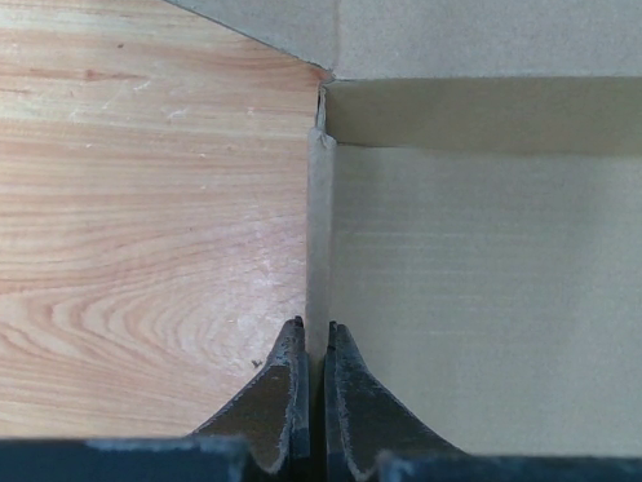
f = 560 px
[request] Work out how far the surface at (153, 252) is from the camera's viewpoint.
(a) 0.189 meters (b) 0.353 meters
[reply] a
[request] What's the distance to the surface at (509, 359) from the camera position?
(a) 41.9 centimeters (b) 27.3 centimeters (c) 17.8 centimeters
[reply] c
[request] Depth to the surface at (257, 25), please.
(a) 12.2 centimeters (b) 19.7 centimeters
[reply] a
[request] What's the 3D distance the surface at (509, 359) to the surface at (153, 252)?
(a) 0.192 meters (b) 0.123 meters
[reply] b
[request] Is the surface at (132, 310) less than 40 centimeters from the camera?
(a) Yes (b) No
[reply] a
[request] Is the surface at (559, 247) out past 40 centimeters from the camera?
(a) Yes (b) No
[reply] b
